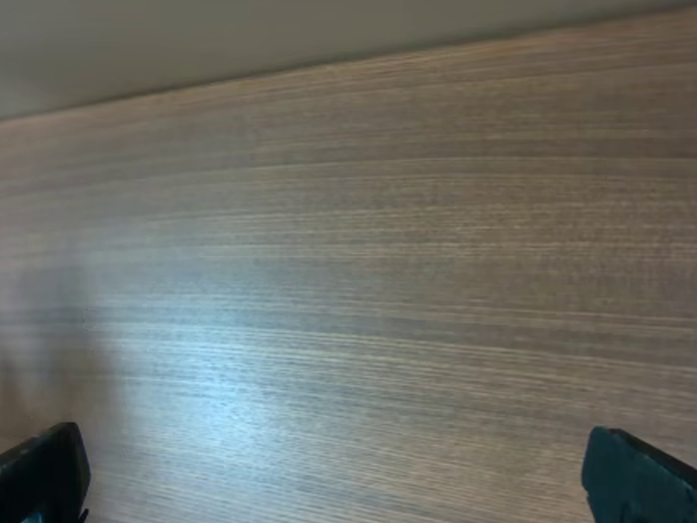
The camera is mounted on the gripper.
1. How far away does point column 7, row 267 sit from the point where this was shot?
49.6 cm.
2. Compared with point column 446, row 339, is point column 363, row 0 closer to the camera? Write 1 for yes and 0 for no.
0
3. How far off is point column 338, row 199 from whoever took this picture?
38.7 cm.
